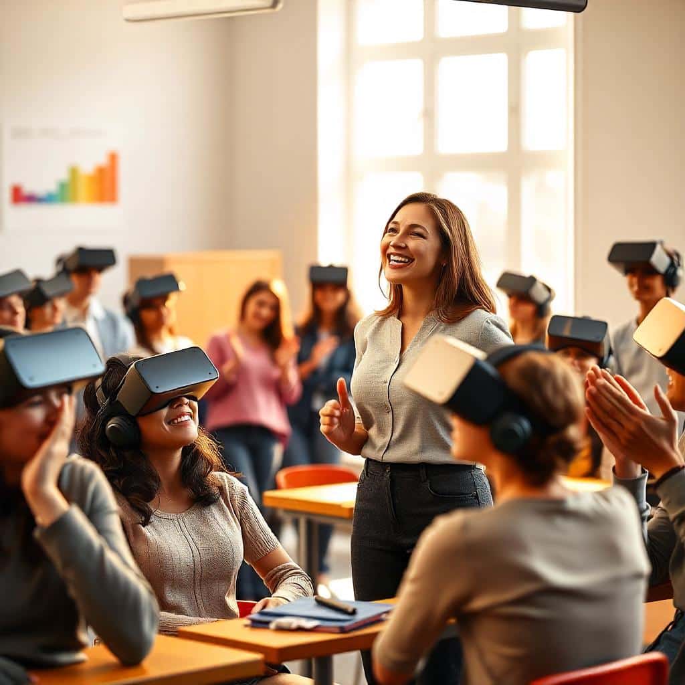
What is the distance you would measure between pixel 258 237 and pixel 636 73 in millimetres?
3239

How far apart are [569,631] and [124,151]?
7.03m

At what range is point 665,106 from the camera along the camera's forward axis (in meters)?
6.82

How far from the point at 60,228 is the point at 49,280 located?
2.26 metres

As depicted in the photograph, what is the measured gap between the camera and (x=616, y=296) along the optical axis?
6965 millimetres

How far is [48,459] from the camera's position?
2.10 metres

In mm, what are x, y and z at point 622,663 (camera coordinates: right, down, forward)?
(473, 544, 2025)

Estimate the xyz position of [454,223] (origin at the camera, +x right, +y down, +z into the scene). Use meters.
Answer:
(0.32, -0.34, 3.38)

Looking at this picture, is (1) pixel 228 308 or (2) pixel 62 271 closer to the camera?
(2) pixel 62 271

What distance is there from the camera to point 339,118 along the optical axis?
28.5ft

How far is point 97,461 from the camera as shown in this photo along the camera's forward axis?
296 centimetres

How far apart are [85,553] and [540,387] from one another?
33.0 inches

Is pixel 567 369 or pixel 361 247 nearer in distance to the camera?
pixel 567 369

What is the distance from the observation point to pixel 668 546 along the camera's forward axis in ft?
9.30

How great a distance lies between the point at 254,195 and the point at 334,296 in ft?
7.69

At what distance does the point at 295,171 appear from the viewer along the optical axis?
8688 millimetres

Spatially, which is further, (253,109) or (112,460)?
(253,109)

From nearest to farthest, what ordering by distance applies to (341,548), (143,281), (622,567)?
1. (622,567)
2. (143,281)
3. (341,548)

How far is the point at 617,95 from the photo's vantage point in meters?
6.96

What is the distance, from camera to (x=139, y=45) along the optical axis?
28.1ft

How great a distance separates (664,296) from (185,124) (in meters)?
4.57

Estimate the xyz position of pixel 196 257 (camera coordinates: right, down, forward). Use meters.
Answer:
(-0.99, -0.58, 8.09)

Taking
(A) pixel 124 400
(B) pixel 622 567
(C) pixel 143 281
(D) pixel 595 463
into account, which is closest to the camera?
(B) pixel 622 567
